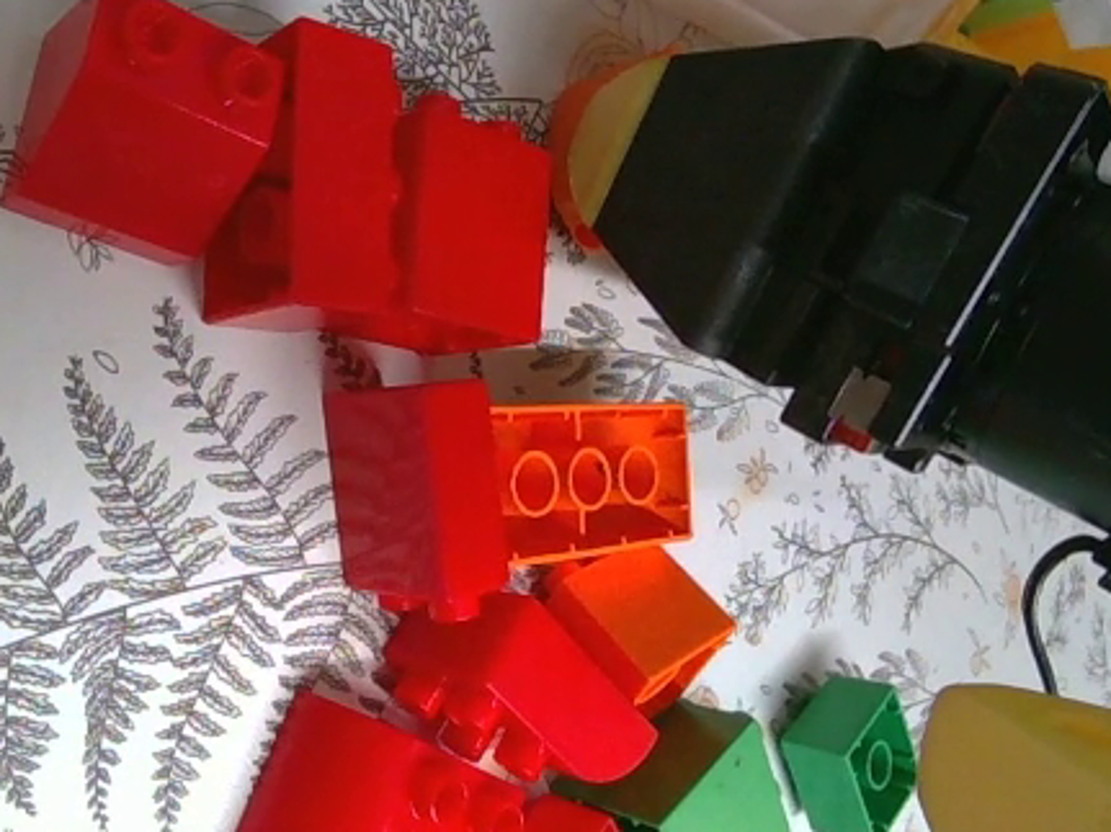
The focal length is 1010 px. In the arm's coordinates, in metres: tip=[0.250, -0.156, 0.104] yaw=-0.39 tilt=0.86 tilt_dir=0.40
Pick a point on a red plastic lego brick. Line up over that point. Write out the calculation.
Red plastic lego brick: at (153, 104)
Spot straight below the gripper: (72, 636)
Error right in the picture ≈ -0.001 m
Error up in the picture ≈ 0.081 m
Picture right, in the arm's axes = (cos(yaw), sin(yaw)) = (cos(-0.39), sin(-0.39)) = (0.925, -0.380)
Picture up, in the arm's axes = (-sin(yaw), cos(yaw)) = (0.380, 0.925)
Move = error right × picture right + error up × picture up = -0.001 × (0.925, -0.380) + 0.081 × (0.380, 0.925) = (0.030, 0.075) m
New position = tip + move = (0.250, -0.156) + (0.030, 0.075) = (0.280, -0.081) m
Length of the move = √(0.030² + 0.075²) = 0.081 m
Lined up before the move (within 0.02 m)? 0.081 ≥ 0.02, so no
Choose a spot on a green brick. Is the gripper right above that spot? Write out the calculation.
Green brick: at (851, 761)
Spot straight below the gripper: (72, 636)
Error right in the picture ≈ 0.210 m
Error up in the picture ≈ -0.052 m
Picture right, in the arm's axes = (cos(yaw), sin(yaw)) = (cos(-0.39), sin(-0.39)) = (0.925, -0.380)
Picture up, in the arm's axes = (-sin(yaw), cos(yaw)) = (0.380, 0.925)
Move = error right × picture right + error up × picture up = 0.210 × (0.925, -0.380) + (-0.052) × (0.380, 0.925) = (0.174, -0.128) m
New position = tip + move = (0.250, -0.156) + (0.174, -0.128) = (0.424, -0.284) m
Length of the move = √(0.174² + (-0.128)²) = 0.216 m
Lined up (within 0.02 m)? 0.216 ≥ 0.02, so no
